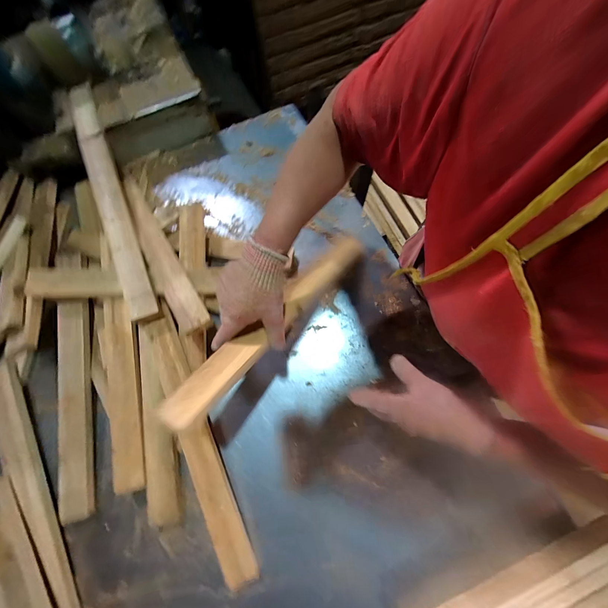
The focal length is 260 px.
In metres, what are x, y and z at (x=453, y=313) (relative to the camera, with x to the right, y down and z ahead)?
(0.149, 0.010, 0.264)

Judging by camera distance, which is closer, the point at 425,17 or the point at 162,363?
the point at 425,17

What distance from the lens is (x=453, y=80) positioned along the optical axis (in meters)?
0.18

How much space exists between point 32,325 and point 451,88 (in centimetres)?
72.2

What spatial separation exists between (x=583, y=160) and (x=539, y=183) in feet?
0.07

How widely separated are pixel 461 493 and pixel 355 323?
35.1cm

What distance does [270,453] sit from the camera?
506mm

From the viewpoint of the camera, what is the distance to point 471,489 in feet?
1.52

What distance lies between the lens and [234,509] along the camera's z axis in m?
0.46

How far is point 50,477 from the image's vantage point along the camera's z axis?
1.686 ft

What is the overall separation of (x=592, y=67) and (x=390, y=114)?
15.2 cm

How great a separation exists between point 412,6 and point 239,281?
1948mm

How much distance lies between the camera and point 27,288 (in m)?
0.52

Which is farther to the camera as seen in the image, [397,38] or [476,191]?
[397,38]

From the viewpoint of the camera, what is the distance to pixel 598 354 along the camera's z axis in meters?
0.19

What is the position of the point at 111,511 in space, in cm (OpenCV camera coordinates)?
(-35.7, 38.5, 48.8)

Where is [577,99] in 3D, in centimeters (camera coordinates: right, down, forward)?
(13.9, -10.4, 13.4)

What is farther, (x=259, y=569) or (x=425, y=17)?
(x=259, y=569)

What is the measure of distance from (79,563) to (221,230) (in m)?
0.69

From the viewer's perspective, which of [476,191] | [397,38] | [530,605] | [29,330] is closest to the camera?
[476,191]

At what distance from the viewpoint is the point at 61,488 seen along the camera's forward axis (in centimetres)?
48.8

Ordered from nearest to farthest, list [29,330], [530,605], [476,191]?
[476,191]
[530,605]
[29,330]

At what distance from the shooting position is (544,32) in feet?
0.43
